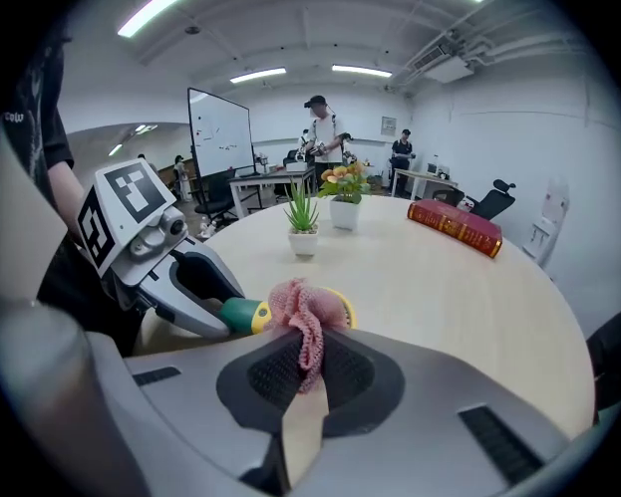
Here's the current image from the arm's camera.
Is the camera closer to point column 254, row 223 than to the pink cloth @ column 301, row 309?
[A] Yes [B] No
=> B
Range to point column 364, row 201?
[A] 380 mm [B] 873 mm [C] 576 mm
=> C
Estimate how far from the lens point column 207, row 214 is.
[A] 2276 mm [B] 1471 mm
=> B
Compute the depth of point column 335, row 385 in camera coordinates.
[A] 42 mm [B] 75 mm
=> B
Is point column 439, row 173 nearer than 1000 mm to the camera or not?
[A] Yes [B] No
=> B
Where along the depth axis is point column 352, row 373, counting from the camera?
[A] 63 mm [B] 117 mm
=> A
i need the depth for point column 294, row 383
[A] 40 mm [B] 78 mm [C] 10 mm [D] 20 mm
=> B
